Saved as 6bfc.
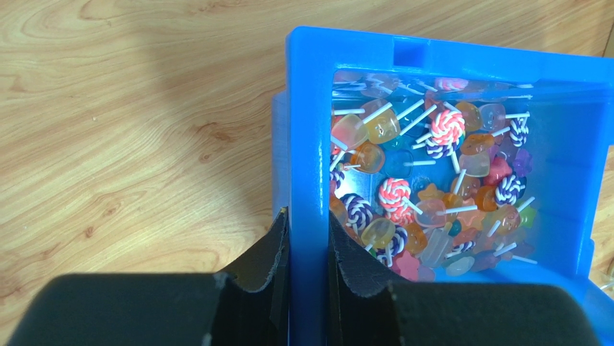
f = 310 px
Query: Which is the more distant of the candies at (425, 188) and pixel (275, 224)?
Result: The candies at (425, 188), it's more distant.
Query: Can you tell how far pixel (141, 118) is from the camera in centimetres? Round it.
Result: 20 cm.
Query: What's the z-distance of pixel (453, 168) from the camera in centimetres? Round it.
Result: Roughly 24 cm from the viewpoint.
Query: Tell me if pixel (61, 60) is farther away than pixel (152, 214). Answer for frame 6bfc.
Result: no
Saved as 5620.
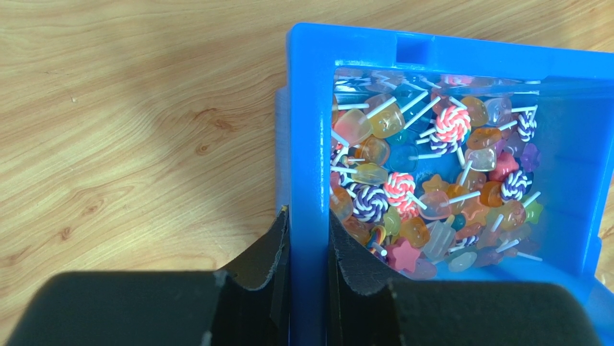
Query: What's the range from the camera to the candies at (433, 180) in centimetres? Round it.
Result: Roughly 23 cm from the viewpoint.
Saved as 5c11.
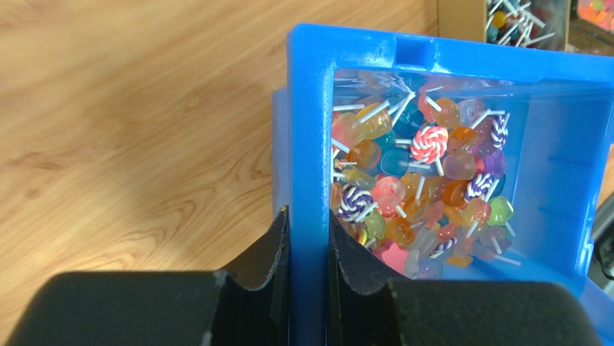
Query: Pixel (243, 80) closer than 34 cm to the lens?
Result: yes
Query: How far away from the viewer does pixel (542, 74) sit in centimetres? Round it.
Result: Looks like 12 cm.
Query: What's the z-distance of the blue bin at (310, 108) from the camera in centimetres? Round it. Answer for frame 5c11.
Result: Its depth is about 10 cm.
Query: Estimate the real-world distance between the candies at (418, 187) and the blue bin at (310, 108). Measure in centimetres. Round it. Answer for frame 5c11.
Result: roughly 15 cm
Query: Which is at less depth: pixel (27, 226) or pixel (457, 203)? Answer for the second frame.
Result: Pixel (27, 226) sits closer.
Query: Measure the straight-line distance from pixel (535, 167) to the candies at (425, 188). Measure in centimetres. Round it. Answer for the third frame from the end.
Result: Looks like 9 cm.
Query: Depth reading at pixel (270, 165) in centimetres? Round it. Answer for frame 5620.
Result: The depth is 21 cm.
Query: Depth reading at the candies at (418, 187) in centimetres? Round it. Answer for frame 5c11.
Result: Looks like 22 cm.
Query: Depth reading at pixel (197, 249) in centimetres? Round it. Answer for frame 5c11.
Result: Estimated at 25 cm.
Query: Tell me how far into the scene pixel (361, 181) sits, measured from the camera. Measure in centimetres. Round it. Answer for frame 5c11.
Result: 21 cm or so.
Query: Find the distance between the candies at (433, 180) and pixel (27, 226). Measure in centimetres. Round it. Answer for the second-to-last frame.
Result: roughly 26 cm
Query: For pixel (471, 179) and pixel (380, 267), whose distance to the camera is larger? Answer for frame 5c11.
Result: Pixel (471, 179) is farther.
